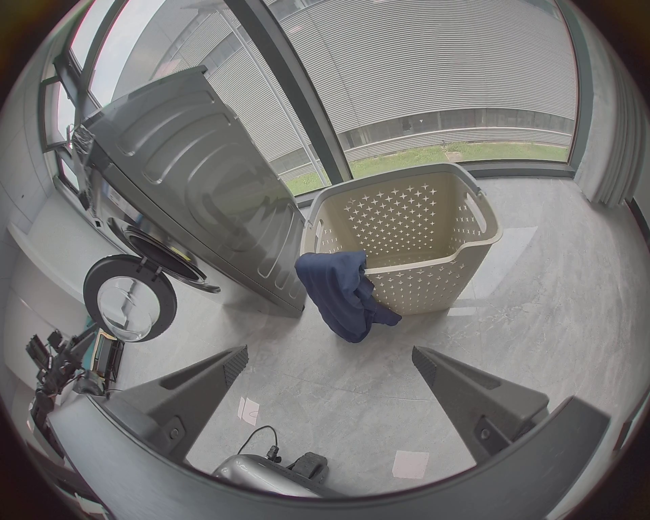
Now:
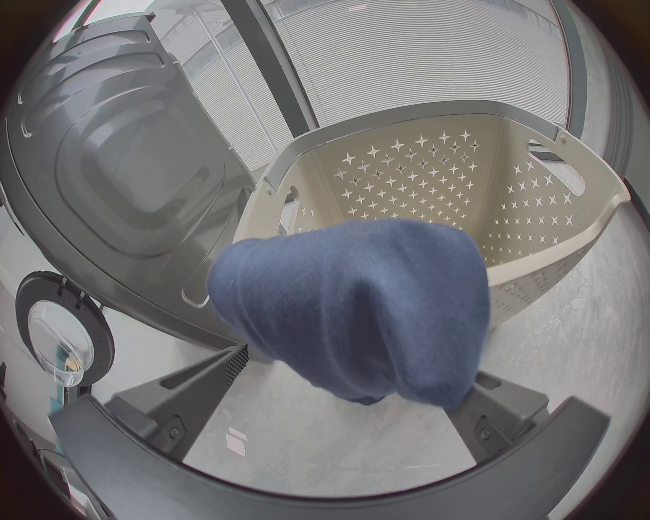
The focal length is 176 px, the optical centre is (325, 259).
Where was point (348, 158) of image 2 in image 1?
[351, 201]
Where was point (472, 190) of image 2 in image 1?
[435, 217]
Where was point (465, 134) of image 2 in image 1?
[425, 185]
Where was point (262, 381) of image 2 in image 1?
[292, 330]
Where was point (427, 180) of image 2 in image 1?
[401, 211]
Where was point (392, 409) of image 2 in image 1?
[370, 350]
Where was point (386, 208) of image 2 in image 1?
[376, 226]
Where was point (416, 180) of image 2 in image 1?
[394, 211]
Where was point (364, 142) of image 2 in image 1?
[360, 193]
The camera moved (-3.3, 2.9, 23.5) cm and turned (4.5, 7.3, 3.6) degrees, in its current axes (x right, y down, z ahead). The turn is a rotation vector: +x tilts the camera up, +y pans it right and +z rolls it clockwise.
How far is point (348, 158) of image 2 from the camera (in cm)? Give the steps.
Same point in image 1: (351, 201)
Lens distortion: too large to triangulate
Depth by eye ≈ 24.9 cm
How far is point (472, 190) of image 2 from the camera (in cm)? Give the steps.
Same point in image 1: (435, 217)
Lens distortion: too large to triangulate
Depth by eye ≈ 26.2 cm
